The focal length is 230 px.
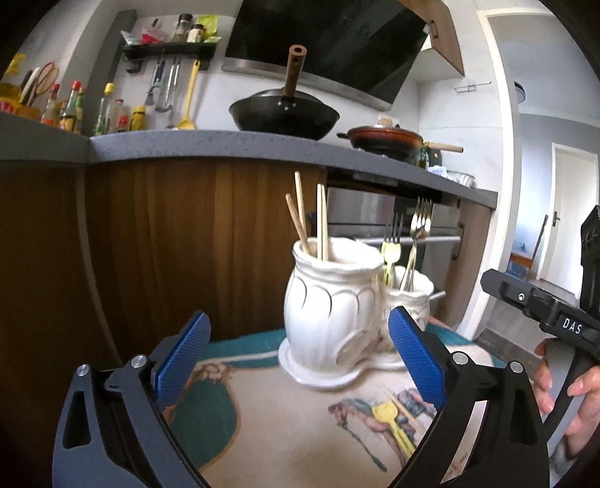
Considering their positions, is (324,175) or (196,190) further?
(324,175)

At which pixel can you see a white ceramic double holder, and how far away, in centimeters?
(330, 301), 18.3 centimeters

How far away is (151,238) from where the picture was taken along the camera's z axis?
1.114ft

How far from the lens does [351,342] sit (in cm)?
19.3

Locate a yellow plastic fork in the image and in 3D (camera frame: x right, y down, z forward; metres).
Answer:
[390,421], at (0.093, 0.179, 0.175)

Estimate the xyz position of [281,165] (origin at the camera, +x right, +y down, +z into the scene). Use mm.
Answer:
(-33, -150, 403)

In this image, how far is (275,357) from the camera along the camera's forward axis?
0.267 m

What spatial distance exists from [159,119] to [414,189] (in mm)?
987

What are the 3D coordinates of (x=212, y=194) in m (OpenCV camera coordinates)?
(-0.148, -0.091, 0.367)

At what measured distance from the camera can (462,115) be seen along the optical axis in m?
0.935

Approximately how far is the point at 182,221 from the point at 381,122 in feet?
2.901

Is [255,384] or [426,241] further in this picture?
[426,241]

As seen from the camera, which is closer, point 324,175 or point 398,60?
point 324,175

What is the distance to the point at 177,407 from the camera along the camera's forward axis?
165 mm

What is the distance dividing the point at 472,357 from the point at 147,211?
22.65 inches

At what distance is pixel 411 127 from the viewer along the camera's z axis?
1229mm

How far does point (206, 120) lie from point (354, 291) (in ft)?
3.010

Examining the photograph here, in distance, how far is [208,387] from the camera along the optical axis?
0.655 feet

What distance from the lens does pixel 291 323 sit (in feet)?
0.679
